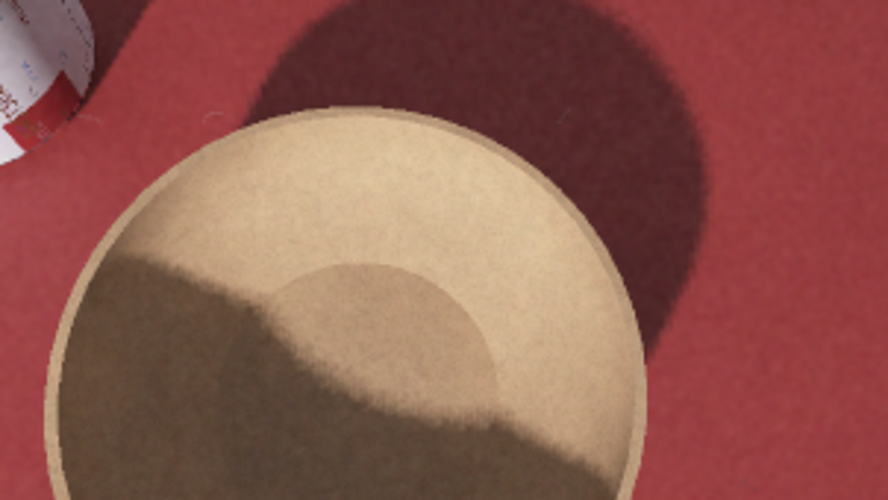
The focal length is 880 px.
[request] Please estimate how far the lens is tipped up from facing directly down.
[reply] About 19 degrees.
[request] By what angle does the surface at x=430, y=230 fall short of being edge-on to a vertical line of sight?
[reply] About 56 degrees.
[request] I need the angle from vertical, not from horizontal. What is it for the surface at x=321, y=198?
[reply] About 49 degrees.
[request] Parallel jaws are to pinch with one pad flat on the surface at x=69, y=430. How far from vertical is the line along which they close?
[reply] About 80 degrees.
